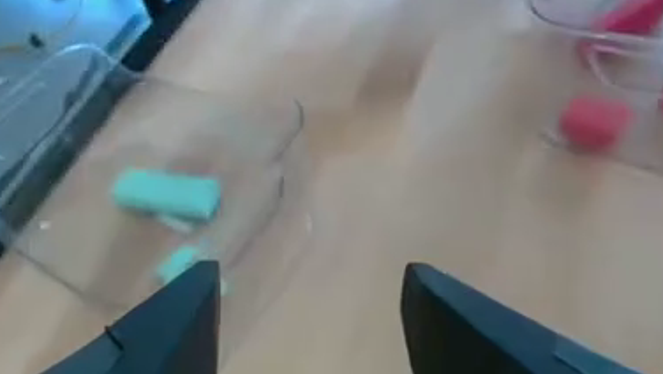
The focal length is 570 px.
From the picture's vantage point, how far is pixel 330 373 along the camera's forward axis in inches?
13.96

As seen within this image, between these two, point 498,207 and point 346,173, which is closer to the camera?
point 498,207

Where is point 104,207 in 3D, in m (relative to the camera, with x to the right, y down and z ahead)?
(-0.197, 0.018, 0.475)

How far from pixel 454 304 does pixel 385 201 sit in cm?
34.7

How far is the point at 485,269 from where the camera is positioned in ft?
1.27

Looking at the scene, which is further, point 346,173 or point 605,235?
point 346,173

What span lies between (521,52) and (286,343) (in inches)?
12.80

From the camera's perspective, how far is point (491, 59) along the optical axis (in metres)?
0.52

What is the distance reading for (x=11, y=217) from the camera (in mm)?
474

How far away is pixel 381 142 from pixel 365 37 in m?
0.14

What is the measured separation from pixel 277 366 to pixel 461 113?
0.831ft

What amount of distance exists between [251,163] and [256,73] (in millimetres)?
122

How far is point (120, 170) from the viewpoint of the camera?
50.0 cm

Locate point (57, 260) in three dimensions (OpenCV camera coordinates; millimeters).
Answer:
(-226, 60, 444)

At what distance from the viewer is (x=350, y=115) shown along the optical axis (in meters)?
0.50

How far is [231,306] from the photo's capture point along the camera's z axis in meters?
0.40

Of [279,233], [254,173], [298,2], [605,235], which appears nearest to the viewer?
[605,235]

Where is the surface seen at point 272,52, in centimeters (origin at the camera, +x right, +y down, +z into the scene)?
(-6.2, -13.7, 58.1)

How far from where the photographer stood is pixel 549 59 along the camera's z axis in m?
0.51

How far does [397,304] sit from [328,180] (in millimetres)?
122

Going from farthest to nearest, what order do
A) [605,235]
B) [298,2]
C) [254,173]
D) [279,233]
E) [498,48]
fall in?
[298,2] > [498,48] > [254,173] > [279,233] > [605,235]

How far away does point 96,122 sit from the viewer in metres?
0.55
